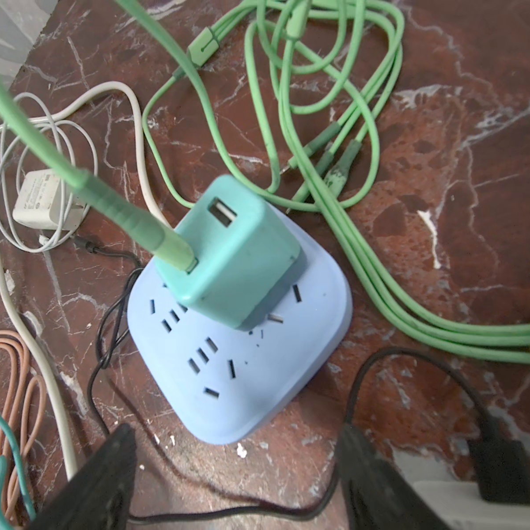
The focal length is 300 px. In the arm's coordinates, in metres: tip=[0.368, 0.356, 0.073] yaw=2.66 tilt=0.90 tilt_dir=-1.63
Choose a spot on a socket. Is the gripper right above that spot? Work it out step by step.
Socket: at (229, 376)
Going straight down, the gripper lands at: (265, 423)
Error right in the image ~ -0.014 m
Error up in the image ~ 0.018 m
Image right, in the arm's axes = (cos(yaw), sin(yaw)) = (cos(2.66), sin(2.66)) = (-0.886, 0.463)
Image up, in the arm's axes = (-sin(yaw), cos(yaw)) = (-0.463, -0.886)
Move = error right * image right + error up * image up = -0.014 * (-0.886, 0.463) + 0.018 * (-0.463, -0.886) = (0.004, -0.022) m
Target = tip + move = (0.368, 0.356) + (0.004, -0.022) = (0.372, 0.334) m
Length of the move = sqrt(0.004**2 + (-0.022)**2) = 0.022 m
Lined up (within 0.02 m)? 0.022 >= 0.02, so no
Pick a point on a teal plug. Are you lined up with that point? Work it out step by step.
Teal plug: at (250, 256)
Going straight down, the gripper lands at: (265, 423)
Error right in the image ~ 0.014 m (as if seen from straight overhead; perspective puts the point's pixel left of the landing spot)
Error up in the image ~ 0.051 m
Image right, in the arm's axes = (cos(yaw), sin(yaw)) = (cos(2.66), sin(2.66)) = (-0.886, 0.463)
Image up, in the arm's axes = (-sin(yaw), cos(yaw)) = (-0.463, -0.886)
Move = error right * image right + error up * image up = 0.014 * (-0.886, 0.463) + 0.051 * (-0.463, -0.886) = (-0.036, -0.039) m
Target = tip + move = (0.368, 0.356) + (-0.036, -0.039) = (0.332, 0.317) m
Length of the move = sqrt((-0.036)**2 + (-0.039)**2) = 0.053 m
Lined up (within 0.02 m)? 0.053 >= 0.02, so no
